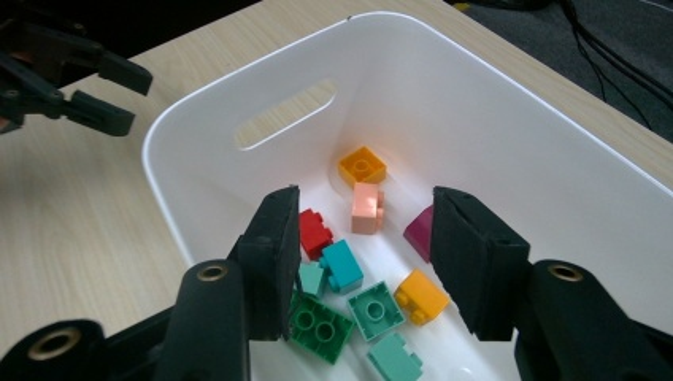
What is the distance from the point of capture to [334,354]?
0.237 metres

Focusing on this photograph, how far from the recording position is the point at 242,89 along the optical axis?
202mm

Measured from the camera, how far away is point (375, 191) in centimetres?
28.1

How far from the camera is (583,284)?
0.206 ft

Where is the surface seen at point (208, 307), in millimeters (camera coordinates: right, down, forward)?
(-22, 20, 58)

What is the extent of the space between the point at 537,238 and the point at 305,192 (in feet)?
0.611

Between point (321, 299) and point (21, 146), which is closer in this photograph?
point (321, 299)

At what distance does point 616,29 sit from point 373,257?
1.769 meters

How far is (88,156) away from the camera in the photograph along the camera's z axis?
1.167ft

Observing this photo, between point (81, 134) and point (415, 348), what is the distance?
395mm

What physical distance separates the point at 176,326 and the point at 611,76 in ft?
5.518

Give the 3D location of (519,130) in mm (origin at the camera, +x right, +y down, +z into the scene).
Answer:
(104, -33, 194)

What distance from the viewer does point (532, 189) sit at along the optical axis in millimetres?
210

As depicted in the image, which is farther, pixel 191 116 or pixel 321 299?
pixel 321 299

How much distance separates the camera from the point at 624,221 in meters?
0.170

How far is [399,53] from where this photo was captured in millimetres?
234

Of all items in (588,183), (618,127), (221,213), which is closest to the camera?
(588,183)

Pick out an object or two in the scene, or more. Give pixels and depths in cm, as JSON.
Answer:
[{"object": "red brick", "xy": [315, 234], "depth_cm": 26.0}, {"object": "magenta brick", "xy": [421, 230], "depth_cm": 27.2}, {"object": "orange brick", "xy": [362, 167], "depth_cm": 31.3}, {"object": "green brick", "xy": [323, 326], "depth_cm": 24.4}, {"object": "pink brick", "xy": [365, 208], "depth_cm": 27.4}]
